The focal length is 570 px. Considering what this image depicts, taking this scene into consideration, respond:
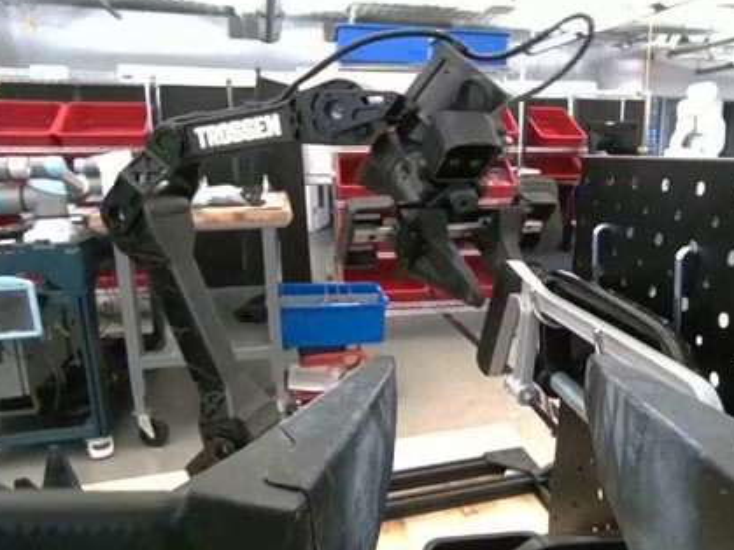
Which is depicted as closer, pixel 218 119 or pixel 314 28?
pixel 218 119

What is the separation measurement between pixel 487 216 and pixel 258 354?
7.366 feet

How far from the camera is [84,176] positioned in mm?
2393

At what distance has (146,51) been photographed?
5.093m

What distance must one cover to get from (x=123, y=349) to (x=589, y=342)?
2824 millimetres

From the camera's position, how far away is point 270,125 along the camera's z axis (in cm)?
52.9

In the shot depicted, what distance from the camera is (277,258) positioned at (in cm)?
249.5

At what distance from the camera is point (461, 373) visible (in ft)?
10.070

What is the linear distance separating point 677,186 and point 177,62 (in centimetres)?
549.5

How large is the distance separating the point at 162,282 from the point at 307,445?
567mm

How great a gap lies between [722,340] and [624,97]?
5112mm

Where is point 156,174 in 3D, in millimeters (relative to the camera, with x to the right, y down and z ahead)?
(-199, -97, 572)

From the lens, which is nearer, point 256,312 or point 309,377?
point 309,377

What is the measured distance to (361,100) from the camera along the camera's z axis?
19.19 inches

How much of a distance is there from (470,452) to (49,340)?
224.6 centimetres

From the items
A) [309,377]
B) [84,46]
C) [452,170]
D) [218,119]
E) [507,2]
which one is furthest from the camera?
[84,46]

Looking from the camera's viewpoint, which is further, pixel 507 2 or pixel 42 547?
pixel 507 2

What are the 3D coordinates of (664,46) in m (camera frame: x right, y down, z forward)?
(2.680, -2.062, 4.771)

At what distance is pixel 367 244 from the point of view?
426mm

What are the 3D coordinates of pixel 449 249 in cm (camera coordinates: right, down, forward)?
(6.1, -1.8, 40.4)

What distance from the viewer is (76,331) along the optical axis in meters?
2.509

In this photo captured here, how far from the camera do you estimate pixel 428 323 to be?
156.44 inches

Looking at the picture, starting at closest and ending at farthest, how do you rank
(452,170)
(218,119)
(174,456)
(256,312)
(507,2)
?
(452,170), (218,119), (174,456), (256,312), (507,2)
